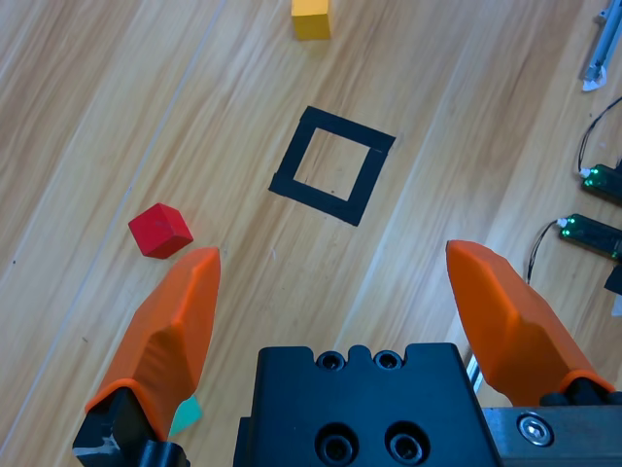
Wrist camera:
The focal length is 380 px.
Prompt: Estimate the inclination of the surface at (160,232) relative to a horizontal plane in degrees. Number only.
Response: 4

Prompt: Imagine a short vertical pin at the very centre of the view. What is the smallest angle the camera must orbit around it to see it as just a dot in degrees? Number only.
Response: 13

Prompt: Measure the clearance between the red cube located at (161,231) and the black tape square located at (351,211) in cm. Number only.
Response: 9.3

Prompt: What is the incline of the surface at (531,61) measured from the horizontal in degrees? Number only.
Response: 0

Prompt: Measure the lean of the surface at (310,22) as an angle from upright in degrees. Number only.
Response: 0

